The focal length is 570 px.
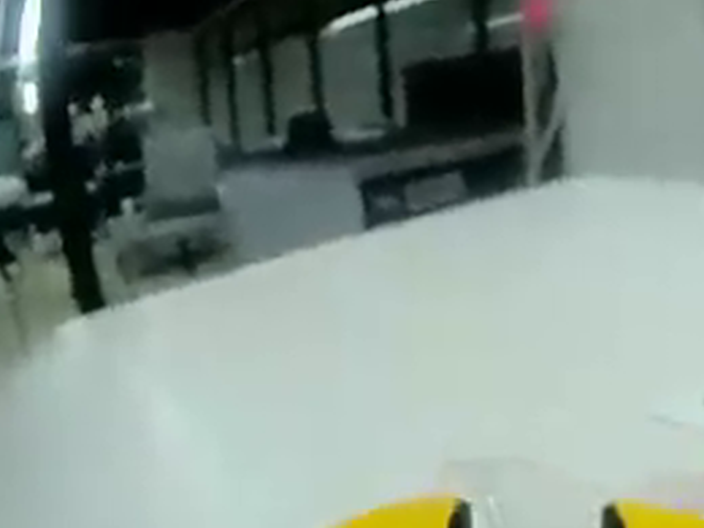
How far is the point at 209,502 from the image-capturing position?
0.720 feet

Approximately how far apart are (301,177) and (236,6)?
11.900 ft

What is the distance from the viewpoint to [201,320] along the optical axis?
44.6 centimetres

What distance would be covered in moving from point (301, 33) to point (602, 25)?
9.694ft

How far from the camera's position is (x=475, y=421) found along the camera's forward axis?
0.25m

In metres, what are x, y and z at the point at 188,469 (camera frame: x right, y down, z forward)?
(-0.079, 0.092, 0.244)

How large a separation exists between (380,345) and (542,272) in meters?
0.17

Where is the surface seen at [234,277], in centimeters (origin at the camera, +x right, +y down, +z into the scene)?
(-11.8, 1.4, 56.5)

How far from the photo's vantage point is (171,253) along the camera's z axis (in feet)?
9.89

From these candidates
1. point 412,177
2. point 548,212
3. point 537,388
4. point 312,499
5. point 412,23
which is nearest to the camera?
point 312,499

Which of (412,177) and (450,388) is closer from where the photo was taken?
(450,388)

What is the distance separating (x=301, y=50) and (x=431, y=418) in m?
4.78

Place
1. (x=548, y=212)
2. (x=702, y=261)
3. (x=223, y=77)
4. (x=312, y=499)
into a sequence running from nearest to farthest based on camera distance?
(x=312, y=499)
(x=702, y=261)
(x=548, y=212)
(x=223, y=77)

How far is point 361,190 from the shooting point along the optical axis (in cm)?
207.4

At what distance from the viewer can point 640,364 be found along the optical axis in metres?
0.27

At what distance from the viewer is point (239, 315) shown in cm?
44.9

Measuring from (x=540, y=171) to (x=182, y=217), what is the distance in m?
1.81

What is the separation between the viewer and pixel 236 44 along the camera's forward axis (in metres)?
5.21

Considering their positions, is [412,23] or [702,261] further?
[412,23]

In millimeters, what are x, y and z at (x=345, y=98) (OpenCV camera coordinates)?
(-89, -1282, 4397)

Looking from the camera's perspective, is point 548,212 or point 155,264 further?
point 155,264

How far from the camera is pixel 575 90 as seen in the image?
2.42 metres

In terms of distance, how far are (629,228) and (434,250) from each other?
201 millimetres
